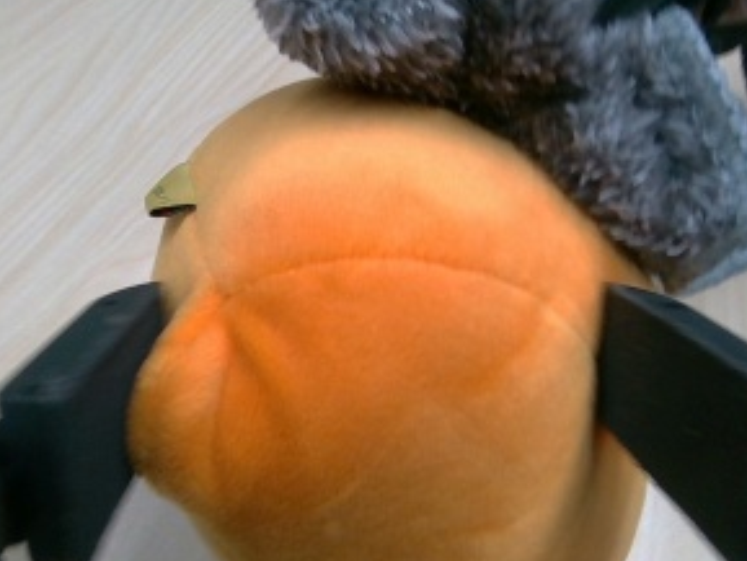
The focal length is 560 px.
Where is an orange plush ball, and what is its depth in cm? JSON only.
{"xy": [365, 435], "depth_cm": 7.4}
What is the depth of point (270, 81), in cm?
31.0
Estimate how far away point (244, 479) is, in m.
0.075
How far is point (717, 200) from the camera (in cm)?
9.9
